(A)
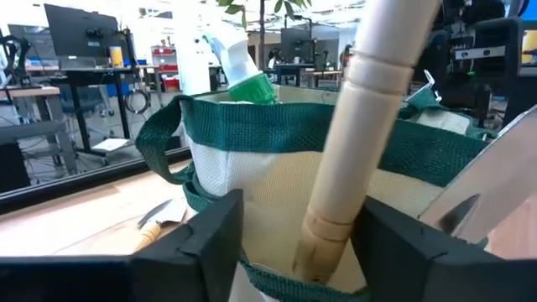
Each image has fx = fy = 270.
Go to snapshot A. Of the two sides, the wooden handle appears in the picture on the left.
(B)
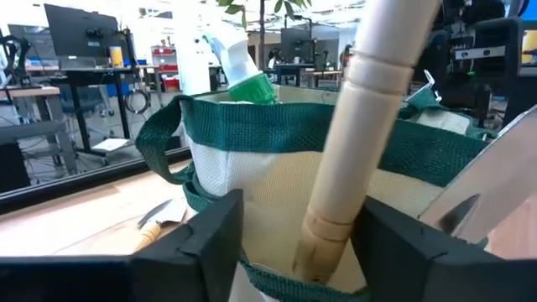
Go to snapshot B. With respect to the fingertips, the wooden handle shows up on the left side of the frame.
